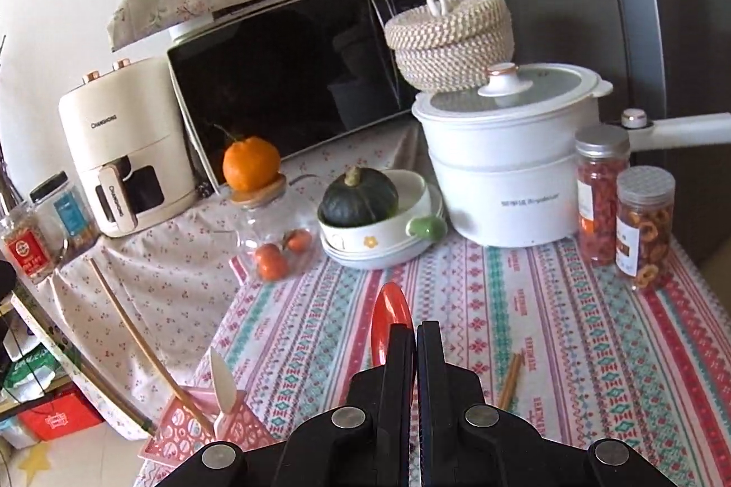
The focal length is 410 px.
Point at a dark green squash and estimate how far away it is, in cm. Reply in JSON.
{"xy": [359, 199], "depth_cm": 51.7}
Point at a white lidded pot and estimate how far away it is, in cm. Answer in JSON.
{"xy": [513, 176], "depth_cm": 43.7}
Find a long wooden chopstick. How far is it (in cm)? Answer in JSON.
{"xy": [133, 332], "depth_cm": 27.5}
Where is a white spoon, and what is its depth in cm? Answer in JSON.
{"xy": [223, 380], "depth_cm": 24.8}
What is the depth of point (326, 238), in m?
0.540
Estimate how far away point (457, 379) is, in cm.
9.6
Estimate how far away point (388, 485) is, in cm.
6.6
